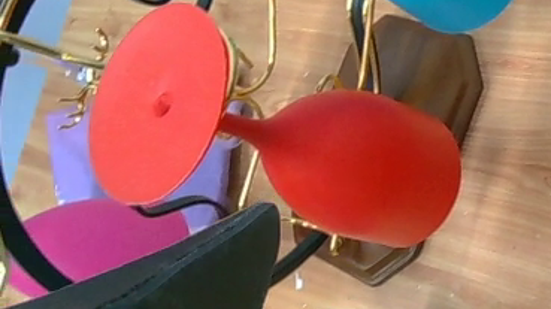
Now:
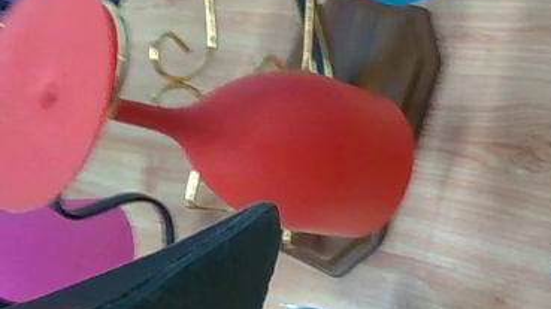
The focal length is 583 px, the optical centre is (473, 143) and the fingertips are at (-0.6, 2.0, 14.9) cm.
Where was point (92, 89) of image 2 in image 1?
[205, 101]
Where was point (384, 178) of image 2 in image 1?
[432, 193]
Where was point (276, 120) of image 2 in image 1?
[344, 135]
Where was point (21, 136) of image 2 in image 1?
[137, 139]
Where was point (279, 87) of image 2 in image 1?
[346, 105]
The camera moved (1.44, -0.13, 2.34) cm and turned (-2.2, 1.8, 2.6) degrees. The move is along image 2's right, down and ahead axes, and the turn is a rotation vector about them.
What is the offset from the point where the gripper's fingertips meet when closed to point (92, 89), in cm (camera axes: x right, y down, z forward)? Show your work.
Match in image 1: (205, 101)
Lens distortion: small
With the camera's turn undone = (205, 101) rotated by (2.2, -1.8, -2.6) degrees = (179, 90)
Parallax in x = 179 - 92 = 87 px
Pixels from centre = 179 - 473 = -294 px
Depth = (focal length × move right - pixels from centre × move ahead) / parallax = (583 × 1.44 - (-294) × 2.34) / 87 = (839.52 - (-687.96)) / 87 = 1527.48 / 87 = 17.6 cm
Right of the camera ≈ -11.7 cm
Down from the camera ≈ -1.7 cm
From the fingertips = (right, down, depth) - fingertips = (-11.7, -1.7, 17.6) - (-0.6, 2.0, 14.9) = (-11.1, -3.7, 2.7) cm
Between the fingers? no
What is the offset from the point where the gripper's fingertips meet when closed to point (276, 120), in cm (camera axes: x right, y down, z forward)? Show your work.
Match in image 1: (344, 135)
Lens distortion: small
With the camera's turn undone = (344, 135) rotated by (2.2, -1.8, -2.6) degrees = (324, 119)
Parallax in x = 324 - 276 = 48 px
Pixels from centre = 324 - 473 = -149 px
Depth = (focal length × move right - pixels from centre × move ahead) / parallax = (583 × 1.44 - (-149) × 2.34) / 48 = (839.52 - (-348.66)) / 48 = 1188.18 / 48 = 24.8 cm
Right of the camera = (x - centre x) × depth / focal length = (276 - 473) × 24.8 / 583 = -8.4 cm
Down from the camera = (y - centre y) × depth / focal length = (120 - 143) × 24.8 / 583 = -1.0 cm
From the fingertips = (right, down, depth) - fingertips = (-8.4, -1.0, 24.8) - (-0.6, 2.0, 14.9) = (-7.8, -3.0, 9.9) cm
Between the fingers? no
